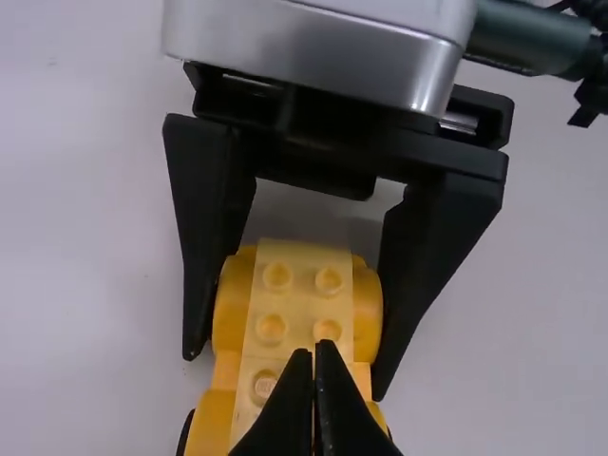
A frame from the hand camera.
Q1. the depth at the toy car at pixel (x=266, y=343)? Answer in centimeters. Answer in a sentence.
A1. I'd estimate 11 cm.

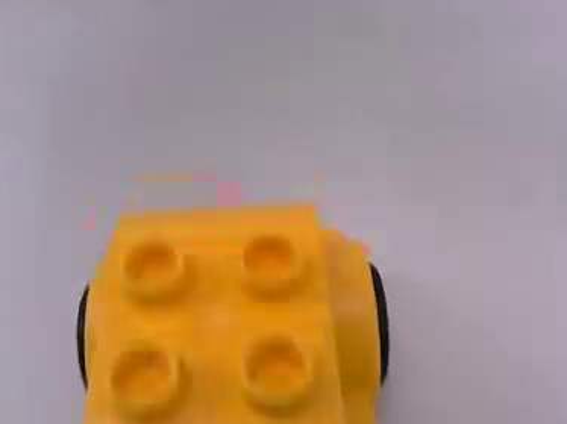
Q2. the depth at the spot at pixel (x=440, y=394)? Answer in centimeters. Answer in a sentence.
A2. I'd estimate 13 cm.

